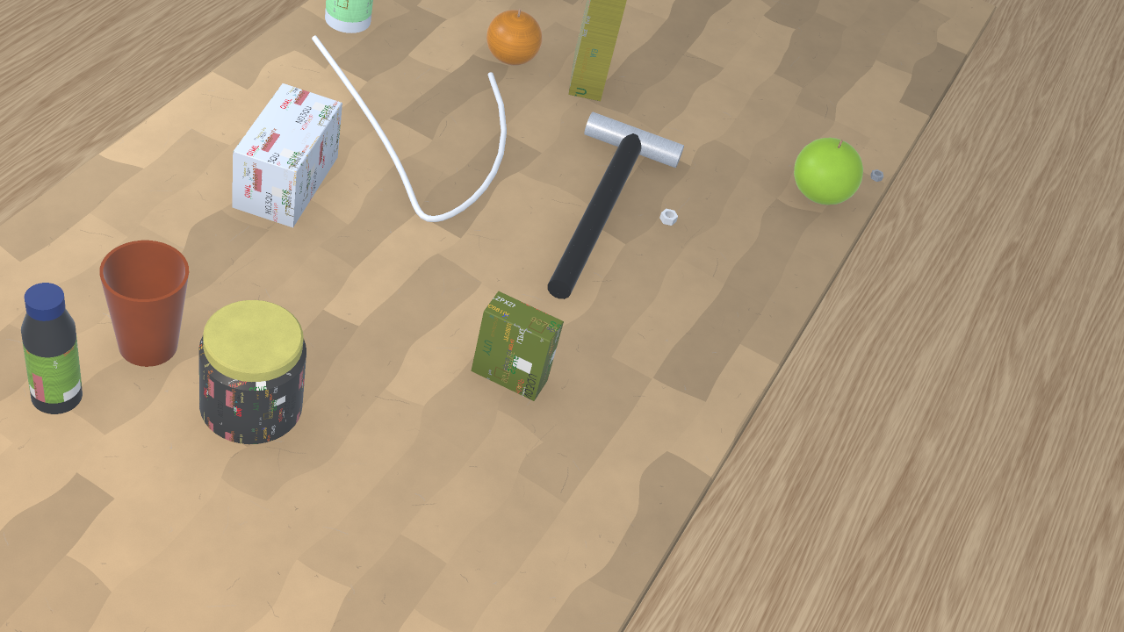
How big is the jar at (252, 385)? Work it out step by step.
Real span ~ 12.3 cm
Opposite edges: (252, 300), (252, 443)
Span in pixels = 443 - 300 = 143 px
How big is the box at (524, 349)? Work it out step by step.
Real span ~ 7.2 cm
Opposite edges: (480, 329), (552, 362)
Span in pixels = sqrt((552 - 480)**2 + (362 - 329)**2) = 79 px
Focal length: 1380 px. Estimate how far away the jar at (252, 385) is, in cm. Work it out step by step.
Distance = focal length * real span / span in pixels = 1380 * 12.3 / 143 = 118.7 cm
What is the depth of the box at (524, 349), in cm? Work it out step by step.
Distance = focal length * real span / span in pixels = 1380 * 7.2 / 79 = 125.8 cm
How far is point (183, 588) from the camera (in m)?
1.092
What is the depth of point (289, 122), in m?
1.374
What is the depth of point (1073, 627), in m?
1.985
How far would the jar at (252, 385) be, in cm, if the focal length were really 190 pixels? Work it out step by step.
Distance = focal length * real span / span in pixels = 190 * 12.3 / 143 = 16.3 cm
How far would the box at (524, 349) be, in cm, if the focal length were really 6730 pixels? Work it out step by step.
Distance = focal length * real span / span in pixels = 6730 * 7.2 / 79 = 613.4 cm
